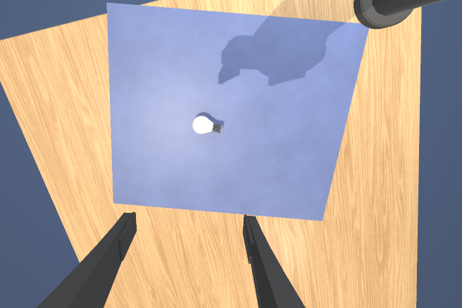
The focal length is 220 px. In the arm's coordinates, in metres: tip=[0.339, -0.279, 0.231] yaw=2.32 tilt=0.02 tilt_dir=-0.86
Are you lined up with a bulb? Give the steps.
Bulb: pixel (205, 126)
Going straight down, the gripper lands at: (205, 124)
Gap right in the picture ≈ -0.001 m
Gap up in the picture ≈ -0.001 m
Picture right, in the arm's axes = (cos(yaw), sin(yaw)) = (cos(2.32), sin(2.32)) = (-0.681, 0.732)
Picture up, in the arm's axes = (-sin(yaw), cos(yaw)) = (-0.732, -0.681)
Move = gap right × picture right + gap up × picture up = -0.001 × (-0.681, 0.732) + (-0.001) × (-0.732, -0.681) = (0.001, 0.000) m
Goal = tip + move = (0.339, -0.279) + (0.001, 0.000) = (0.340, -0.279) m
Distance to move = √(0.001² + 0.000²) = 0.001 m
Lined up (within 0.02 m)? 0.001 < 0.02, so yes
